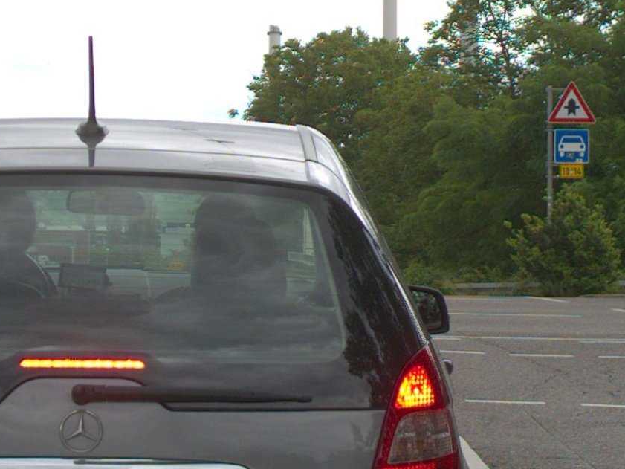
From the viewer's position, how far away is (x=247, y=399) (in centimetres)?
526

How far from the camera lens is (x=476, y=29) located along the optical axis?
243ft

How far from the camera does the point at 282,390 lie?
17.2 feet

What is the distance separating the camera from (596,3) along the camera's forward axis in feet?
240

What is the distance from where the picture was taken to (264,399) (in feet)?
17.2

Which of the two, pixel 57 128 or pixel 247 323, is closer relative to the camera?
pixel 247 323

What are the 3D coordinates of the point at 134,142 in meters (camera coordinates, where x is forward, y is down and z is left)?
(5.53, -0.20, 0.39)

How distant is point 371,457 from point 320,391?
0.21m

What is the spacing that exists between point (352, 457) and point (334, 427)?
74 mm

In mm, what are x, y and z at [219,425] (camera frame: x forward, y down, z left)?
(5099, 380, 186)

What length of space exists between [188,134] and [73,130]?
51cm

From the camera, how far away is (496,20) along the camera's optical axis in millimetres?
75228

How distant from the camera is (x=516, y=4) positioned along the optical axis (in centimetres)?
7624

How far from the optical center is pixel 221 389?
16.9ft

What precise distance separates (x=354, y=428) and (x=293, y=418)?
126 mm

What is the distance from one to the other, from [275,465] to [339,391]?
0.80ft

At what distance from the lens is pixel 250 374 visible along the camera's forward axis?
5.48 m

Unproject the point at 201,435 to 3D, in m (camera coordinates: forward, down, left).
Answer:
(5.10, 0.40, 0.22)

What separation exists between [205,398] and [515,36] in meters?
71.0
